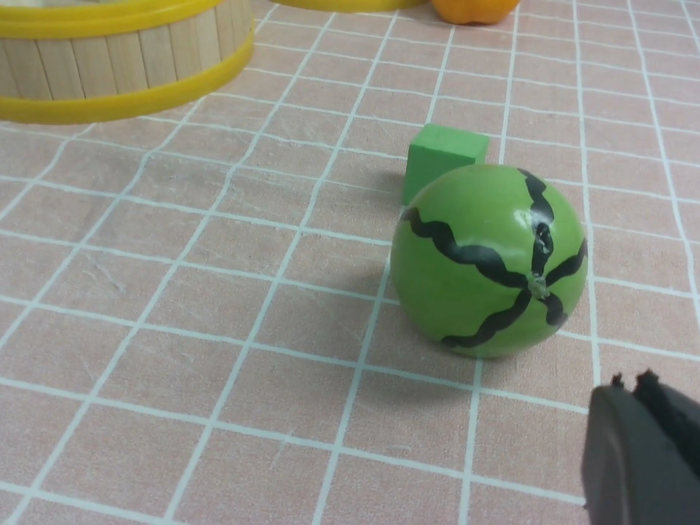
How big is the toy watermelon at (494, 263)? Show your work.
Actual size ≈ 7.2 cm
Edge pixels: (407, 208), (571, 312)
Apparent size = √((571 - 407)² + (312 - 208)²) = 194 px
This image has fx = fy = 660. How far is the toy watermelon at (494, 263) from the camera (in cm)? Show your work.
Depth = focal length × actual size / apparent size = 660 × 7.2 / 194 = 24.5 cm
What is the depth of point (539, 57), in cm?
48.7
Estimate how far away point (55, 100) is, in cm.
39.8
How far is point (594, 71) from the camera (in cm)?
47.3
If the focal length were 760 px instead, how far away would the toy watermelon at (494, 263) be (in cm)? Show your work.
Depth = focal length × actual size / apparent size = 760 × 7.2 / 194 = 28.2 cm
